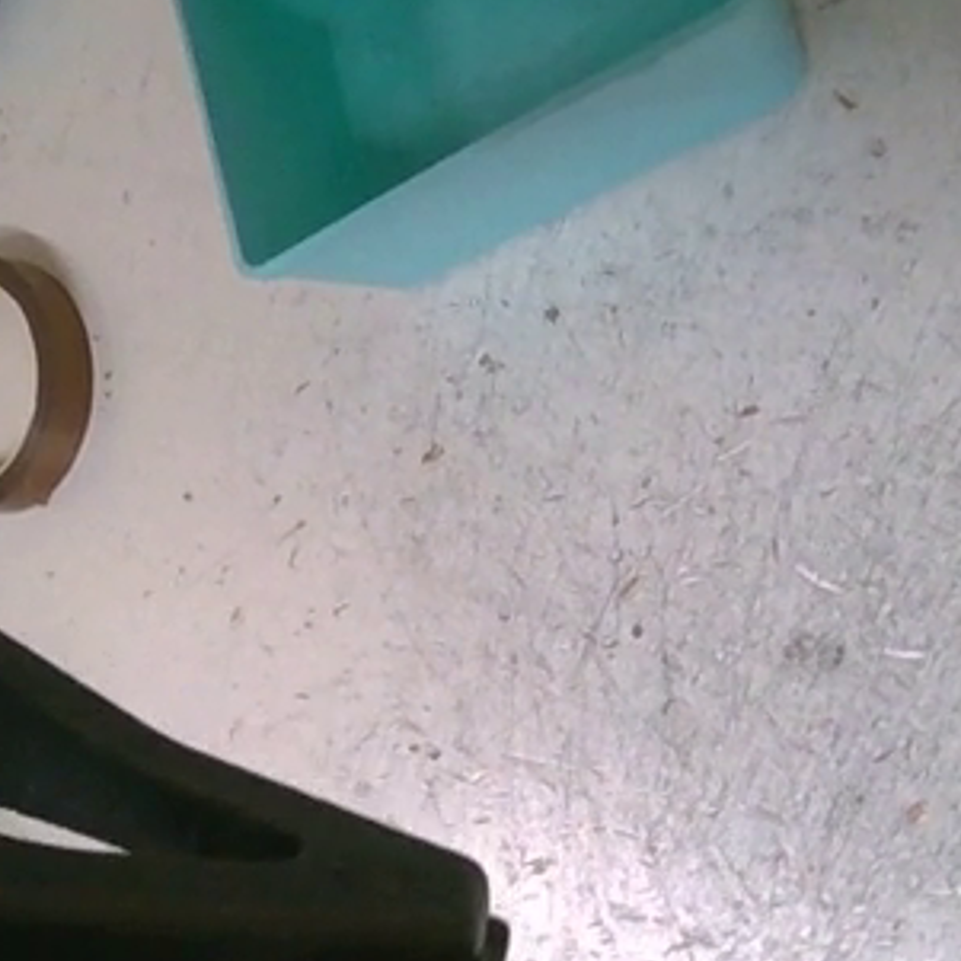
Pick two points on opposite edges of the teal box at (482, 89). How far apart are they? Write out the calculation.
True size ≈ 15.5 cm
Endpoints: (199, 89), (793, 89)
Size in pixels = 793 - 199 = 594 px
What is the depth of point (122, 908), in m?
0.088
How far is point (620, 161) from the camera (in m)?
0.323
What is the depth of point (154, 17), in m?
0.435
